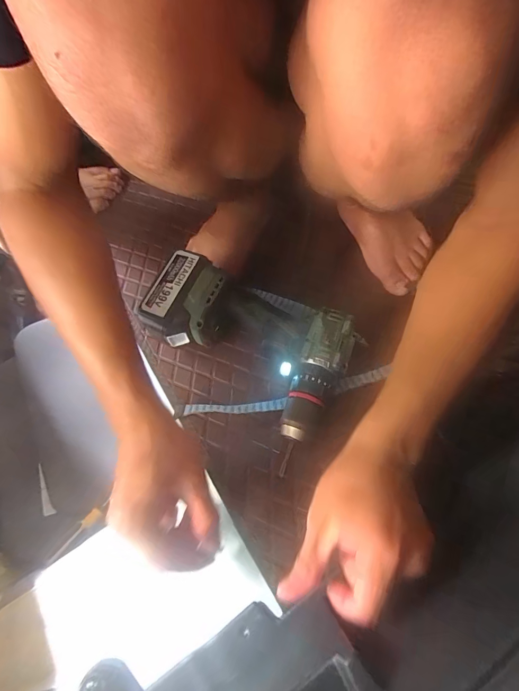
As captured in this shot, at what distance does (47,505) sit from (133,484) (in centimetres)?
30.1

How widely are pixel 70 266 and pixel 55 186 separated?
70mm

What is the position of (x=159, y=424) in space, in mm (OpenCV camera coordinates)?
(-81, 65, 284)

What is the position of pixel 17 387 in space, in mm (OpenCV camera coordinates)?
(-408, 71, 587)

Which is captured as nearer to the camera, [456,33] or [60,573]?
[456,33]

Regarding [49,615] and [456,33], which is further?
[49,615]

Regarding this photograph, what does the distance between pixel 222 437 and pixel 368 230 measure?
13.75 inches

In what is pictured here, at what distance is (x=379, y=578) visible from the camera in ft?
0.74

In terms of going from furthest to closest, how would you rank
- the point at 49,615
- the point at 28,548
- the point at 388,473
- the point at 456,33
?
the point at 28,548 > the point at 49,615 > the point at 388,473 > the point at 456,33

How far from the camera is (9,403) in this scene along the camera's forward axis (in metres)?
0.57

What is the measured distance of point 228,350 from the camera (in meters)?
0.45

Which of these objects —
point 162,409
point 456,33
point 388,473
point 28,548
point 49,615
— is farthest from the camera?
point 28,548

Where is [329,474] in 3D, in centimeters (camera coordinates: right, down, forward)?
(5.7, 10.4, 28.2)

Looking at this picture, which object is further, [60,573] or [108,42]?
[60,573]

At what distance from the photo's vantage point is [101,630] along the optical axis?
0.35 m

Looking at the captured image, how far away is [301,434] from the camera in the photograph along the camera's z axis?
372 mm

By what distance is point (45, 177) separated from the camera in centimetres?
29.9

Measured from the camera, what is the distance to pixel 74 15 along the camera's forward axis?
5.49 inches

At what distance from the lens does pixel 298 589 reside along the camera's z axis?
251 mm

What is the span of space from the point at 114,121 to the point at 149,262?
0.38 metres

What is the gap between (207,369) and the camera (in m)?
0.45

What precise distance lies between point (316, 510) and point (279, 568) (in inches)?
3.91

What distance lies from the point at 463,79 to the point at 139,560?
0.49 meters
